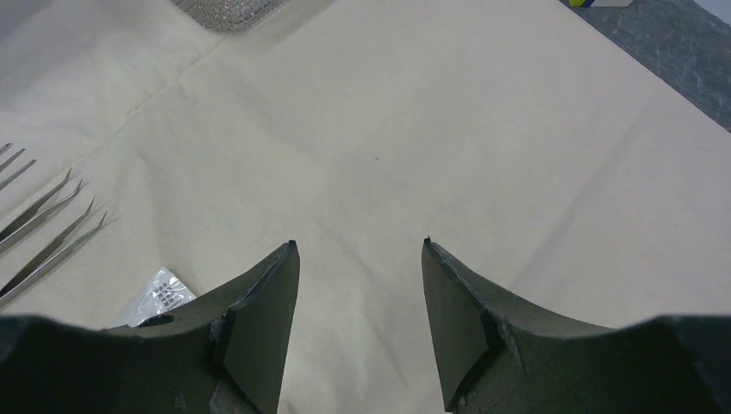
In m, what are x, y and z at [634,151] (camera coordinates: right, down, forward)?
(0.227, -0.048, 0.309)

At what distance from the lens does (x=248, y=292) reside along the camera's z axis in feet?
0.301

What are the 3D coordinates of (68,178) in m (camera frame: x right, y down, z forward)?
(-0.210, -0.021, 0.263)

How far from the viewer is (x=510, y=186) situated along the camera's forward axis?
0.953ft

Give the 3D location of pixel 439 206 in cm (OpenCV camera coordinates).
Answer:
(5.7, -0.1, 28.1)

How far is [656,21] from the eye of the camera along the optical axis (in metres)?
0.347

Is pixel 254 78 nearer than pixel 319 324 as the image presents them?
No

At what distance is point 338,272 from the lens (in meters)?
0.263

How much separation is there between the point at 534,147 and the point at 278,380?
0.270m

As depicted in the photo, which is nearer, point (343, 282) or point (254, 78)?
point (343, 282)

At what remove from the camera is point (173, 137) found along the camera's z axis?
27.7 centimetres

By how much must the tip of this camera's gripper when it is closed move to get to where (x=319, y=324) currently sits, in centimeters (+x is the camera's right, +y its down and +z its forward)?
(-2.8, 6.2, 10.3)

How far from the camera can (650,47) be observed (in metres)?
0.338

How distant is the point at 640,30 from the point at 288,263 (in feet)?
1.314

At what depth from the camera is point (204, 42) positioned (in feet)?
0.982

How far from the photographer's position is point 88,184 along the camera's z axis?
26.3 cm

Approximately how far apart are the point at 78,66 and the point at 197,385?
0.327 meters

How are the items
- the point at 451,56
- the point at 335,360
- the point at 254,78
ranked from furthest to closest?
1. the point at 451,56
2. the point at 254,78
3. the point at 335,360

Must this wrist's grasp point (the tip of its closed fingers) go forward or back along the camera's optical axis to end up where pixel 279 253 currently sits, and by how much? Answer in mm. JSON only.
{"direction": "back", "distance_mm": 20}

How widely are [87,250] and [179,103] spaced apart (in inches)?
4.87

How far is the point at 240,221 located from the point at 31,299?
0.141 meters

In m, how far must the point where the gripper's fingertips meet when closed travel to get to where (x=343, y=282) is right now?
0.118

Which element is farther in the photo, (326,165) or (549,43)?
(549,43)

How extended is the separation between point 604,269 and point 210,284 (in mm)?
289

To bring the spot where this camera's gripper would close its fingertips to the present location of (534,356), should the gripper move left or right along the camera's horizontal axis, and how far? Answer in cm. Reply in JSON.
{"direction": "right", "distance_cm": 2.6}

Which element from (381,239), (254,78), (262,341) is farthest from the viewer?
(254,78)

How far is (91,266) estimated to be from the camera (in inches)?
9.83
